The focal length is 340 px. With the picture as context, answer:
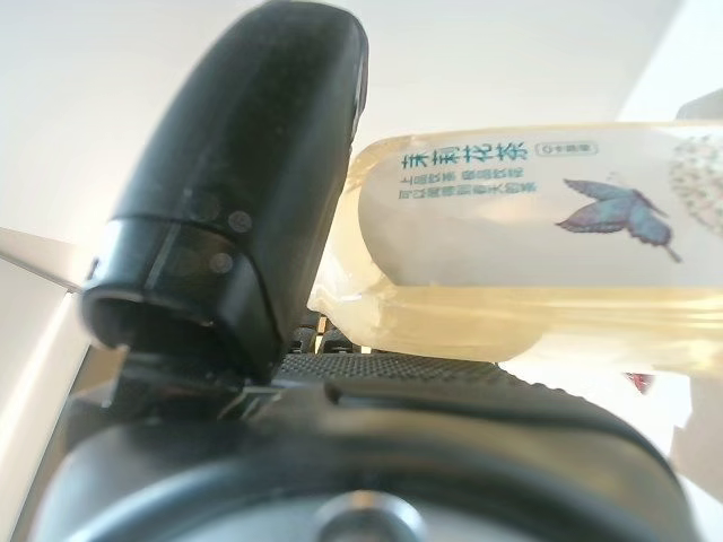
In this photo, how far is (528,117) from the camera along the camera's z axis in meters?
0.234

